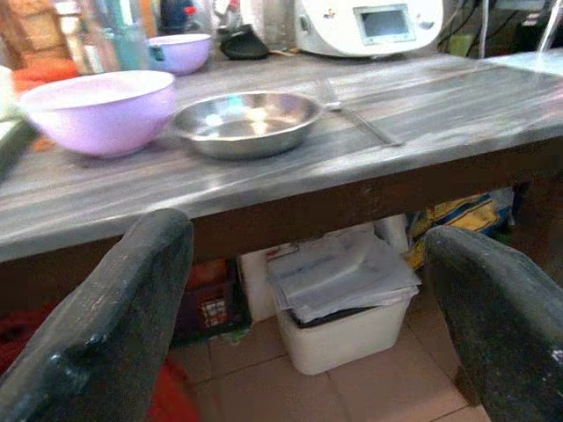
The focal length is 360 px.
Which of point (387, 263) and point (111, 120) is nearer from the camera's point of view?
point (111, 120)

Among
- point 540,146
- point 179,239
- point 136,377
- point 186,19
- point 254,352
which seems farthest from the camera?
point 254,352

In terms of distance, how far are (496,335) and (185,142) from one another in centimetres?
36.2

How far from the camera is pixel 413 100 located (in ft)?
1.565

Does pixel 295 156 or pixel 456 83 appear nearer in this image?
pixel 295 156

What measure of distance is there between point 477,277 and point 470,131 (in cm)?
35.1

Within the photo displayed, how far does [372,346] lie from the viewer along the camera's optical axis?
956 millimetres

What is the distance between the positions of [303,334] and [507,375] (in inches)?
31.76

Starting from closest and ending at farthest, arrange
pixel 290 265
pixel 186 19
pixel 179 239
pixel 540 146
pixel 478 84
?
pixel 179 239, pixel 540 146, pixel 478 84, pixel 186 19, pixel 290 265

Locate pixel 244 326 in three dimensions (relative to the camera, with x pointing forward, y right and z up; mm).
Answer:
(1052, -119, -343)

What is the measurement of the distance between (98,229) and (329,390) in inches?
31.79

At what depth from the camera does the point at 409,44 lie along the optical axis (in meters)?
0.699

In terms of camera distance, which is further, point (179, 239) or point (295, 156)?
point (295, 156)

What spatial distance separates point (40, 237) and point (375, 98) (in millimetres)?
425

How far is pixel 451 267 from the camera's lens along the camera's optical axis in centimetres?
8.8

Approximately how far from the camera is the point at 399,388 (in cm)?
89.5

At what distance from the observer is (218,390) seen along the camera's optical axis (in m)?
0.909

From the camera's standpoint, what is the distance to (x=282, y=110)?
0.419 m

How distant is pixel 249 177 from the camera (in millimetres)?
317

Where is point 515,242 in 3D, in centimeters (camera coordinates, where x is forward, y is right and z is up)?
(65.7, 42.4, -5.9)

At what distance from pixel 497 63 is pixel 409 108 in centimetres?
31.8

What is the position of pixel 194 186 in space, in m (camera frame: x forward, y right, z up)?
(0.306, -0.077, 0.020)

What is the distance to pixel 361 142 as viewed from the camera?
14.45 inches
